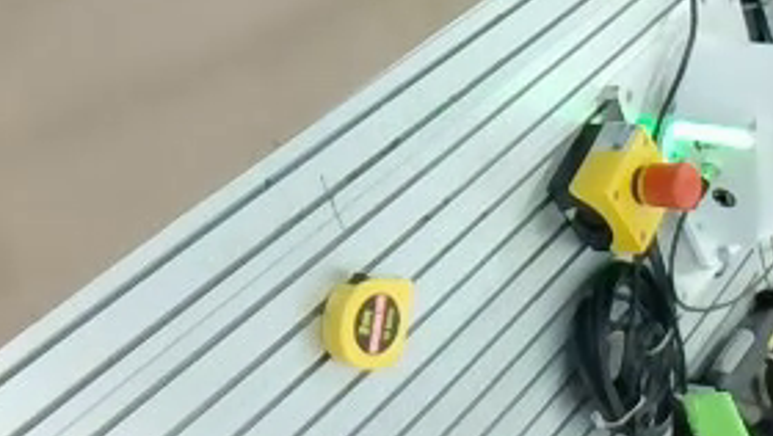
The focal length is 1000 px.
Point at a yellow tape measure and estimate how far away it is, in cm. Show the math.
Position in the image: (368, 321)
Opposite edges: (365, 277), (365, 368)
Apparent size = 368 − 277 = 91 px
Real size ≈ 5.9 cm
Distance from the camera = focal length × real size / apparent size = 1000 × 5.9 / 91 = 64.8 cm
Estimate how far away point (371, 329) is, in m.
0.636
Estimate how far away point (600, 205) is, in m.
0.761
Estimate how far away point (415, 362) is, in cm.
69.4
